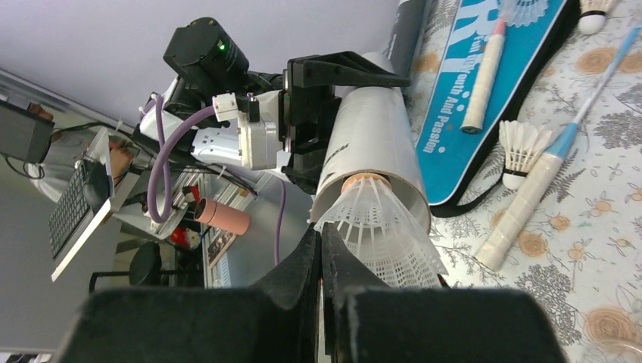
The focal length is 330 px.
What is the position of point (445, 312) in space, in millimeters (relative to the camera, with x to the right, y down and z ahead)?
(12, 12, 32)

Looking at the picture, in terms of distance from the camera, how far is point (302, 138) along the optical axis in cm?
35.2

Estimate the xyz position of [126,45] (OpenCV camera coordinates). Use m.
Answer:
(-0.399, -0.283, 0.656)

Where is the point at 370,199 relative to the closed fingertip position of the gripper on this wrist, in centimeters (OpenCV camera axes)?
(2.3, -1.2, 0.8)

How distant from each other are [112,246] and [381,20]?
226.7 cm

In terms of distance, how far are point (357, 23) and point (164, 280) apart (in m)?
2.109

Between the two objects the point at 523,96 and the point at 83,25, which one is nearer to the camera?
the point at 523,96

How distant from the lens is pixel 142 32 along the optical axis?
651mm

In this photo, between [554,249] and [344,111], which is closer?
[344,111]

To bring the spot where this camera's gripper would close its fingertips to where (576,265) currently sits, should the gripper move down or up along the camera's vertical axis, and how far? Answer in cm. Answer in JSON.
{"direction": "down", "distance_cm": 7.0}

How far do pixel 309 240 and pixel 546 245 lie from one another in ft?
1.258

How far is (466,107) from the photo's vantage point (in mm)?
520

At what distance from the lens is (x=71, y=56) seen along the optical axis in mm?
637

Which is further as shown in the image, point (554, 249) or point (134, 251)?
point (134, 251)

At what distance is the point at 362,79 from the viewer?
1.026 ft

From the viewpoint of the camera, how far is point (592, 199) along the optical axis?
367 millimetres

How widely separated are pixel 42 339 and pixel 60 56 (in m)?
1.715

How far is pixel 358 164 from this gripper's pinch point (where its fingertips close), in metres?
0.043

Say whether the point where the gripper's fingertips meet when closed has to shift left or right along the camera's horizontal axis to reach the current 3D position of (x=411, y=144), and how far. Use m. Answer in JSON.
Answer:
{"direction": "right", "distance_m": 0.060}

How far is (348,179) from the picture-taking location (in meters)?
0.175

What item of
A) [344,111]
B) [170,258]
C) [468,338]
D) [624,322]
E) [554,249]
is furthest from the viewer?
[170,258]

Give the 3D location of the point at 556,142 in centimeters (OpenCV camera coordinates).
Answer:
(28.5, -5.2, 39.7)

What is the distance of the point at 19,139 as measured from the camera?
63.2 cm

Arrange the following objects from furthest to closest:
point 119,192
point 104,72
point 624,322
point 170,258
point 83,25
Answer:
point 170,258 → point 119,192 → point 104,72 → point 83,25 → point 624,322

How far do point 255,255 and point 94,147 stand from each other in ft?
1.444

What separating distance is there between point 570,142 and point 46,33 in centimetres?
87.1

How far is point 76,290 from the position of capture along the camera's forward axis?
1.850 m
